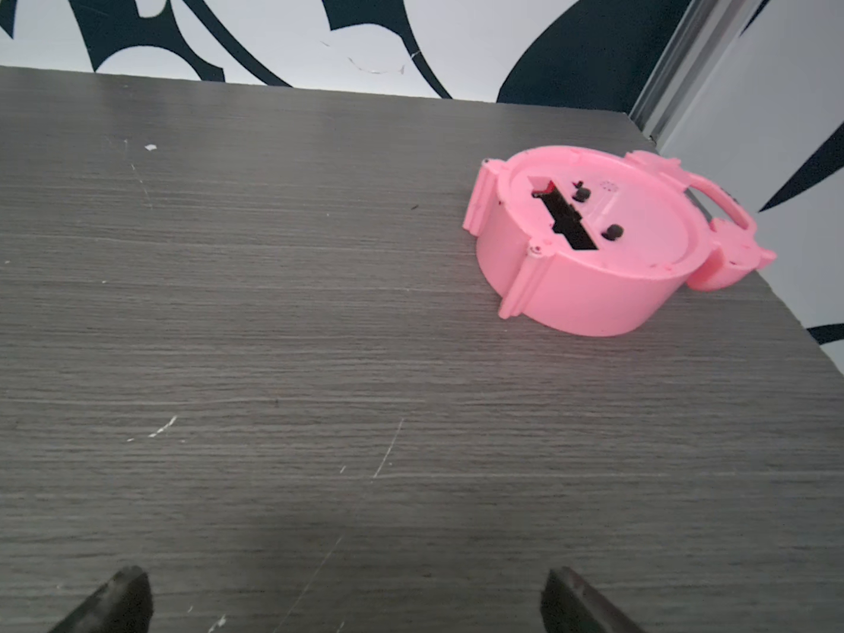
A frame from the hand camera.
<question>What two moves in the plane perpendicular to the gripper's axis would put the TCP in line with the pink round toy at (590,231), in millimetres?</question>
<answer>right by 104 millimetres, up by 52 millimetres</answer>
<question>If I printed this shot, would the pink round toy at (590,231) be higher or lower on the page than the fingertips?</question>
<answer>higher</answer>
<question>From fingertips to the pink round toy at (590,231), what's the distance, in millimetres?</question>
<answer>~182 millimetres</answer>
